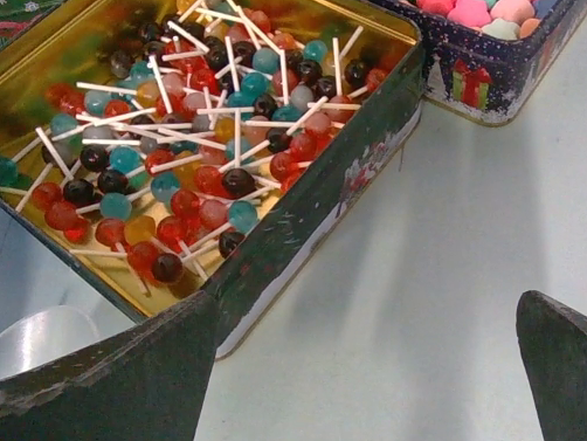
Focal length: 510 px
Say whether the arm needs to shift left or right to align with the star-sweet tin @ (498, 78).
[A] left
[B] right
B
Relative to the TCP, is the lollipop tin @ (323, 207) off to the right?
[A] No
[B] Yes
A
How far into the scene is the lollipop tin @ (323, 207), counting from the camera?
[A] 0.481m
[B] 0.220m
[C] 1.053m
B
